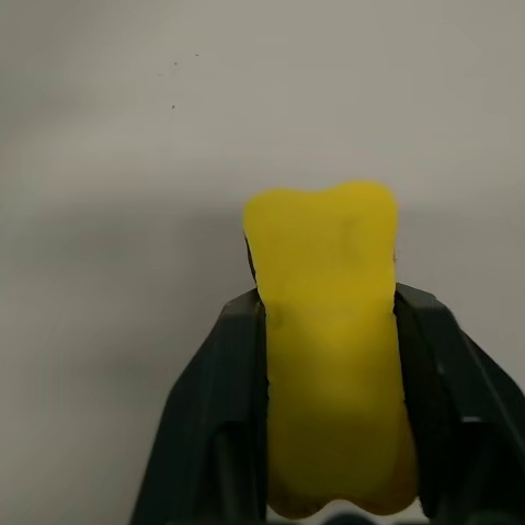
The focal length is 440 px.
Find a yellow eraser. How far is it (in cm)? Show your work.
Pixel: (331, 351)
Opposite edges: (317, 191), (346, 498)
Size in pixels = √((346 − 317)² + (498 − 191)²) = 308 px
Real size ≈ 6.1 cm
Depth = focal length × real size ÷ size in pixels = 440 × 6.1 ÷ 308 = 8.7 cm
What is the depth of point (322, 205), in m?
0.09
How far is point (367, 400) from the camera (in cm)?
7.8
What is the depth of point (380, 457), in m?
0.08
